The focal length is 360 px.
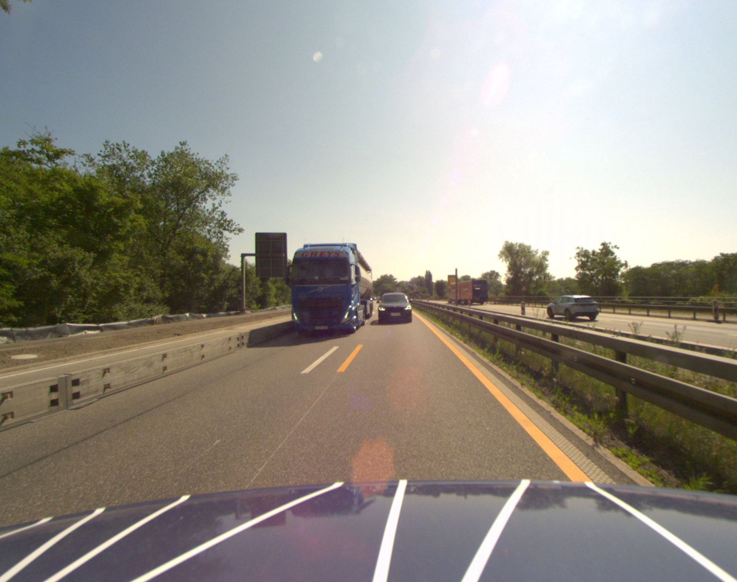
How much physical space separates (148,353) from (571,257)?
4816 centimetres

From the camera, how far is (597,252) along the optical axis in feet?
141

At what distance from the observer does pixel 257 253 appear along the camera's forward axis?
36110 millimetres

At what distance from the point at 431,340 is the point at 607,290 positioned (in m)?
37.7

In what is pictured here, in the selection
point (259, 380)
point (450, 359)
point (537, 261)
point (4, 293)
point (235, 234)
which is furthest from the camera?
point (537, 261)

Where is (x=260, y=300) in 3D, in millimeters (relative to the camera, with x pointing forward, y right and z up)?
(46656, -13073, -1240)

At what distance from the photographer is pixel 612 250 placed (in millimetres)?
42679

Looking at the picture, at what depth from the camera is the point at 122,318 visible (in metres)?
23.2

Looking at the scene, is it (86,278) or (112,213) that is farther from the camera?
(112,213)

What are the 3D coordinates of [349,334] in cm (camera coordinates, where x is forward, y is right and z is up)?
(1517, -69, -182)

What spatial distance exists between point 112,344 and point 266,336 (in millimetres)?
5392

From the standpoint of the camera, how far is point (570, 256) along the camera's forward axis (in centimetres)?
4564

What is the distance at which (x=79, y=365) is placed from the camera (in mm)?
11002

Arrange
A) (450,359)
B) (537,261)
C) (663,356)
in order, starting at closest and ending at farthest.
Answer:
(663,356) < (450,359) < (537,261)

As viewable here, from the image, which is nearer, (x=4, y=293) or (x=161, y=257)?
(x=4, y=293)

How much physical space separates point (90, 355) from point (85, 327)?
7702 mm

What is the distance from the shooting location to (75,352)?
12.2 meters

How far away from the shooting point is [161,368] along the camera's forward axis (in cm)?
793

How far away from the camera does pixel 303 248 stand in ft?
50.0

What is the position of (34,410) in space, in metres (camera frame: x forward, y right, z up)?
(5.34, -4.45, -1.62)

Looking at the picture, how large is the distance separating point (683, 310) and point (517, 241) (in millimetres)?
46518

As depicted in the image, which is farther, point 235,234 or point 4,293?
point 235,234

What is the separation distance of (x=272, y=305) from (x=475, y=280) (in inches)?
1221
